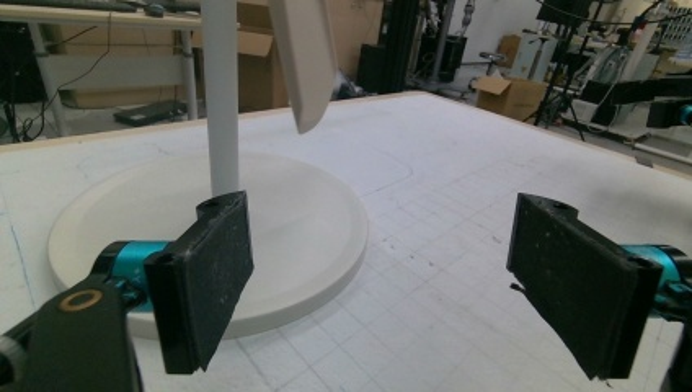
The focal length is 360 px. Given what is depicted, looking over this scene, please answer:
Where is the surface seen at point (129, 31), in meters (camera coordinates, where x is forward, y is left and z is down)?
(1.923, 1.186, -0.899)

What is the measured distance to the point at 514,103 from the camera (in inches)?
106.29

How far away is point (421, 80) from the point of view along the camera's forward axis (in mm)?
3621

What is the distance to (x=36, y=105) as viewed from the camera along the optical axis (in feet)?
6.925

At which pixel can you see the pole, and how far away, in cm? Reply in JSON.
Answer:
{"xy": [219, 98], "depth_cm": 21.0}

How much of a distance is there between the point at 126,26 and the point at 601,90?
3453 millimetres

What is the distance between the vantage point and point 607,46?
3.076 m

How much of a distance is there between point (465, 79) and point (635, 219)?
4.136 m

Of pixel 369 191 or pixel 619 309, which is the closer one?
pixel 619 309

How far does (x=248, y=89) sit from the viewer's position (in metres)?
2.315

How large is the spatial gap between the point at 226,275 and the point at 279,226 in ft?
0.555

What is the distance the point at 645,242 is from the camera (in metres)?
0.316

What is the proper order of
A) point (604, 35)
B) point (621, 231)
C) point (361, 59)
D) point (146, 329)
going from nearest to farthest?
point (146, 329) < point (621, 231) < point (361, 59) < point (604, 35)

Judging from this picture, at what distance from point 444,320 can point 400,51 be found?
4.680 feet

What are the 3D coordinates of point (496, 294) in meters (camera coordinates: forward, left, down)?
(0.233, -0.100, 0.065)

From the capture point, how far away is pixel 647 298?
6.3 cm

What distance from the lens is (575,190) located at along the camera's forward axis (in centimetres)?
39.6

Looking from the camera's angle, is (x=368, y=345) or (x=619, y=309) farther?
(x=368, y=345)
